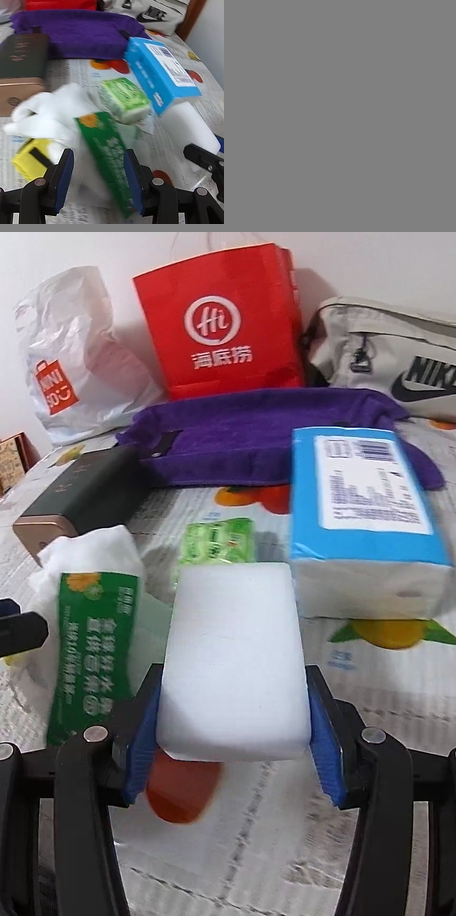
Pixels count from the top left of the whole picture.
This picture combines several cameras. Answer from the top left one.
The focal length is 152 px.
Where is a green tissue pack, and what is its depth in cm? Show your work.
Position in the image: (124, 97)
Edge pixels: (108, 79), (141, 120)
Size in the image = √((141 - 108)² + (120 - 79)²) = 53 px
True size ≈ 8.1 cm
Distance from the camera = focal length · true size / size in the image = 152 · 8.1 / 53 = 23.2 cm
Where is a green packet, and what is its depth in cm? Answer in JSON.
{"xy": [108, 165], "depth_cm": 14.3}
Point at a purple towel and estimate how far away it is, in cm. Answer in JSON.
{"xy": [86, 36], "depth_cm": 33.4}
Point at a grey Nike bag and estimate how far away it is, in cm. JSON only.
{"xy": [145, 6], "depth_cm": 39.9}
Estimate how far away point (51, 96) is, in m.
0.158
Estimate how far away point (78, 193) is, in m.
0.138
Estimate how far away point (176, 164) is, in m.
0.201
